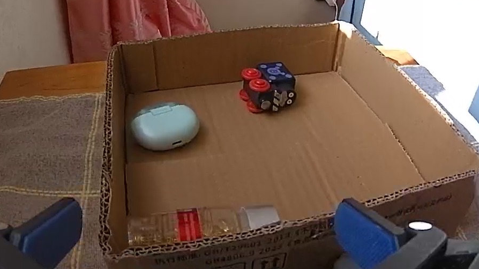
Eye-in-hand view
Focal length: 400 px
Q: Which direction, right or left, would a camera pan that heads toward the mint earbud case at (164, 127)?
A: left
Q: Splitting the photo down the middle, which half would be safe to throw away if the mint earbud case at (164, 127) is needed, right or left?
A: right
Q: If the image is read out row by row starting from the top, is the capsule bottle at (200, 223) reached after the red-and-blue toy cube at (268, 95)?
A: yes
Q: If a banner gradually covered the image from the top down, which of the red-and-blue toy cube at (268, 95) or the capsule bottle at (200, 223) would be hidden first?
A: the red-and-blue toy cube
